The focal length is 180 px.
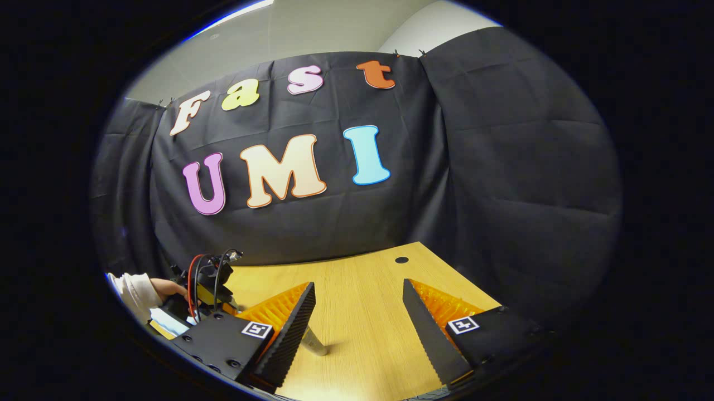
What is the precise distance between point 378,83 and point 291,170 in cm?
77.8

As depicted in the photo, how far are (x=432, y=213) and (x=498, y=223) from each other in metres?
0.37

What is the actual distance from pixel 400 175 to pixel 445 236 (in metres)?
0.48

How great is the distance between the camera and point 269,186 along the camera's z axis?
2.399 feet

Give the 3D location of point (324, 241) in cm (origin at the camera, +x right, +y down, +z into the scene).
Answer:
(-15.1, 18.5, 80.4)

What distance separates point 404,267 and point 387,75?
4.057 feet

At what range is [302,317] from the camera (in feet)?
0.33

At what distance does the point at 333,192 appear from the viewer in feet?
2.57

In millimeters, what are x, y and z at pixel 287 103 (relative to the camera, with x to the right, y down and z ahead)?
(-370, -613, 748)

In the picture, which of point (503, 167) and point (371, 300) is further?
point (503, 167)

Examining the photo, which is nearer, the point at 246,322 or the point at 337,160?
the point at 246,322

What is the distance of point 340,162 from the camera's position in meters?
0.79

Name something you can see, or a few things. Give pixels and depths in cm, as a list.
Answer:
- table [362, 334]: 34.5 cm

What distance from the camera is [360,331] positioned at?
1.176ft

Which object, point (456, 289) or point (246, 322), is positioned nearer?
point (246, 322)

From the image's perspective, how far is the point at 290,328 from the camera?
74 mm

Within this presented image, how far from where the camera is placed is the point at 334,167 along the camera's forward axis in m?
0.79

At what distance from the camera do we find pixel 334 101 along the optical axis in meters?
0.79
